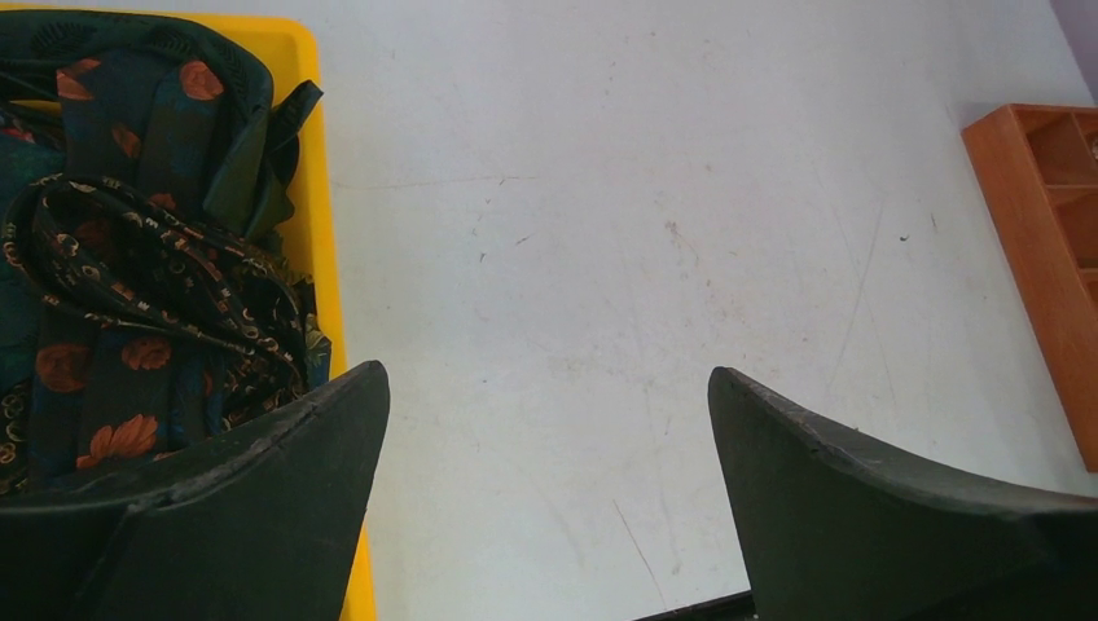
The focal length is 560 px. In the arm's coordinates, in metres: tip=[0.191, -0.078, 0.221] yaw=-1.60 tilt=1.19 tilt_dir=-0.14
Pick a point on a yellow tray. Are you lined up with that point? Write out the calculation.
Yellow tray: at (272, 38)
Going straight down, the gripper lands at: (458, 438)
Offset right in the image ≈ -0.126 m
Offset up in the image ≈ 0.222 m
Image right, in the arm's axes = (cos(yaw), sin(yaw)) = (cos(-1.60), sin(-1.60)) = (-0.029, -1.000)
Image up, in the arm's axes = (-sin(yaw), cos(yaw)) = (1.000, -0.029)
Move = offset right × image right + offset up × image up = -0.126 × (-0.029, -1.000) + 0.222 × (1.000, -0.029) = (0.226, 0.120) m
Target = tip + move = (0.191, -0.078) + (0.226, 0.120) = (0.417, 0.042) m
Length of the move = √(0.226² + 0.120²) = 0.256 m
Lined up (within 0.02 m)? 0.256 ≥ 0.02, so no
